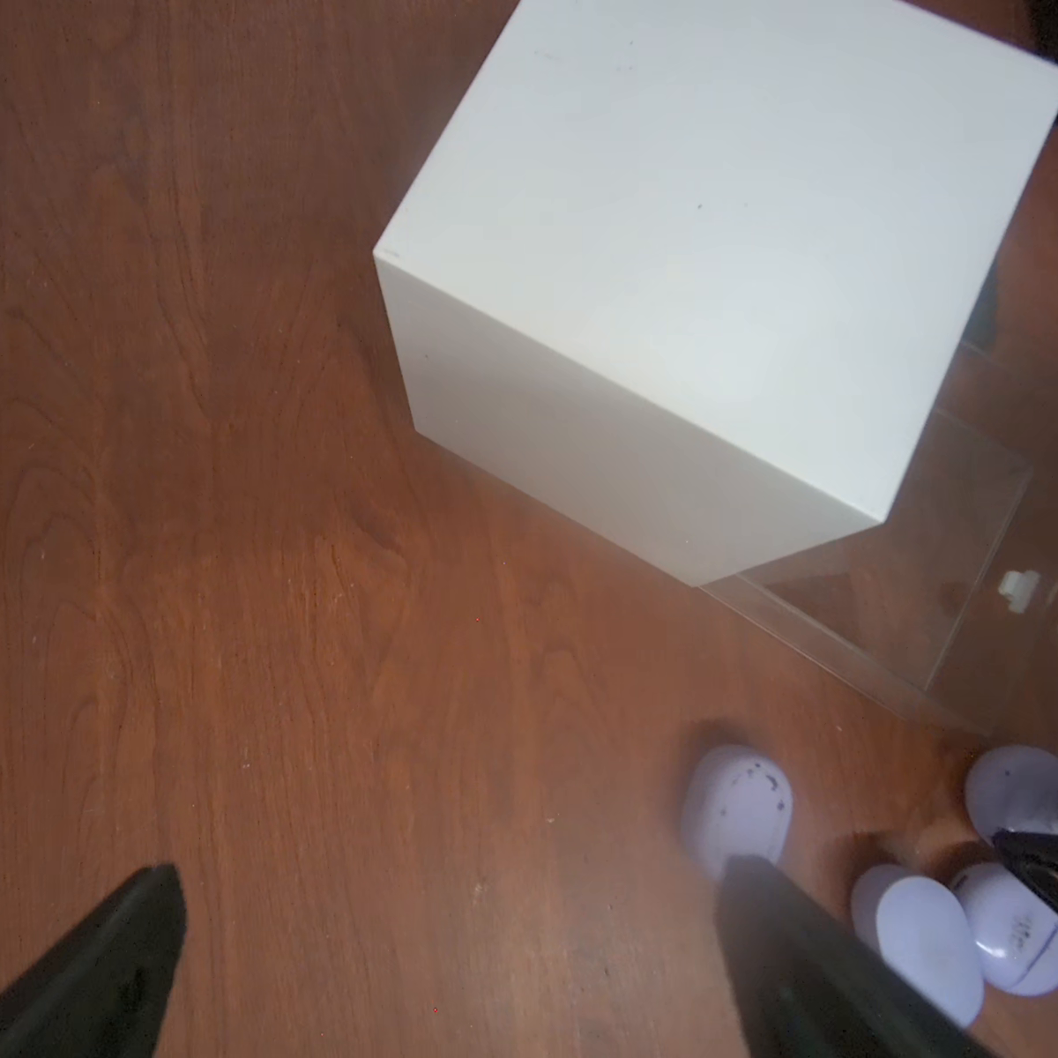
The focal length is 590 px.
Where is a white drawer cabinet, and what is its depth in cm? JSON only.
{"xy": [704, 275], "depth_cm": 18.0}
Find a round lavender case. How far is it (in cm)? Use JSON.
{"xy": [1029, 793], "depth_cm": 27.1}
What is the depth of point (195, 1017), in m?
0.281
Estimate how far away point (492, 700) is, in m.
0.301
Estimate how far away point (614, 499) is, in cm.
25.9
